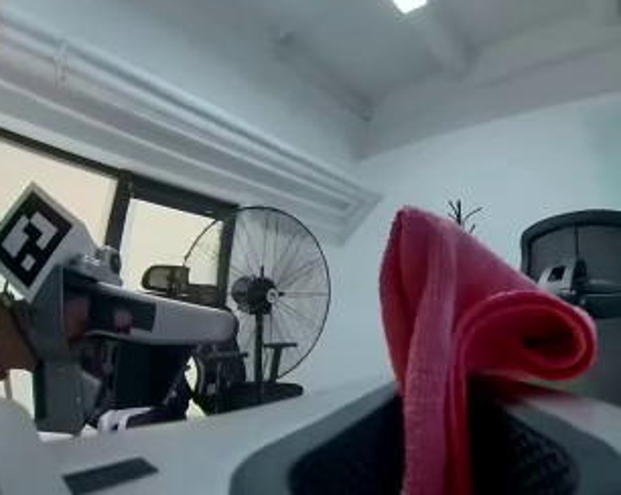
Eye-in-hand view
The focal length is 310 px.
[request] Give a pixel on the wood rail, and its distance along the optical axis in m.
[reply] The camera can't see the wood rail from here.
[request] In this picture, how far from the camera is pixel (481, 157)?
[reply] 2.08 meters
